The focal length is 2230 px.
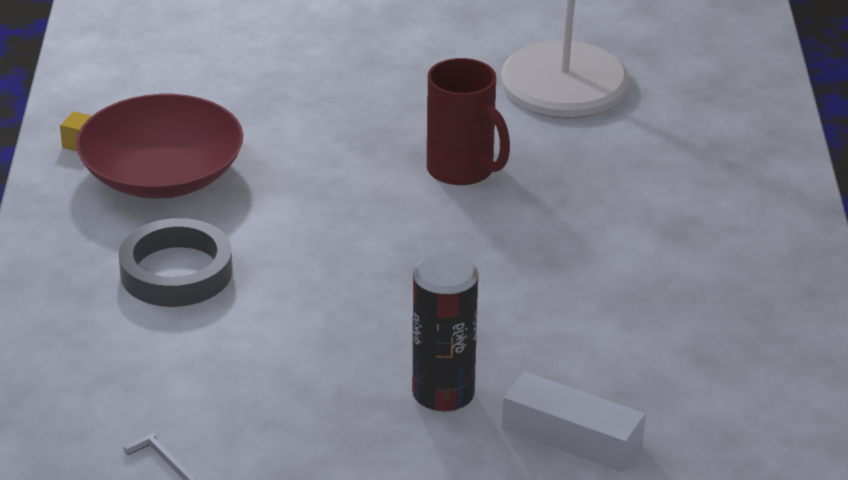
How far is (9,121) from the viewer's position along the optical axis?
3380 millimetres

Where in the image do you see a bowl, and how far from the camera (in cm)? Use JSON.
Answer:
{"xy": [160, 144], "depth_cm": 218.3}

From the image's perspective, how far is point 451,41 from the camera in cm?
235.3

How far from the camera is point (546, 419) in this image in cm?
182.5

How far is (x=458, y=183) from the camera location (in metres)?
2.139

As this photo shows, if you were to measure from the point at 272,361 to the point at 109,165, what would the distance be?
13.05 inches

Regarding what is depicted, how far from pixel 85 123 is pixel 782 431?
29.14 inches

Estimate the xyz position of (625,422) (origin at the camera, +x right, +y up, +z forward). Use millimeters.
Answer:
(164, -148, 1812)

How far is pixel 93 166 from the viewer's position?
2.122 meters

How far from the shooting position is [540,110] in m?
2.232

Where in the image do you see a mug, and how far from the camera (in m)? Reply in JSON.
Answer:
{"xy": [463, 122], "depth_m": 2.097}

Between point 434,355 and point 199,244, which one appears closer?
point 434,355

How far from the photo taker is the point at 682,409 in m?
1.878

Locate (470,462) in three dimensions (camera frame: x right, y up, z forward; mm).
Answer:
(38, -182, 1823)

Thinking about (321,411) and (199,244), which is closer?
(321,411)

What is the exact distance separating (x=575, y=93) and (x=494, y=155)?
0.120 meters

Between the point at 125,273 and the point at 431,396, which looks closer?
the point at 431,396

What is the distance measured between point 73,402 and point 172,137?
392 millimetres

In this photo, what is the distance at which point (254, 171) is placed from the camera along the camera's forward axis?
84.87 inches
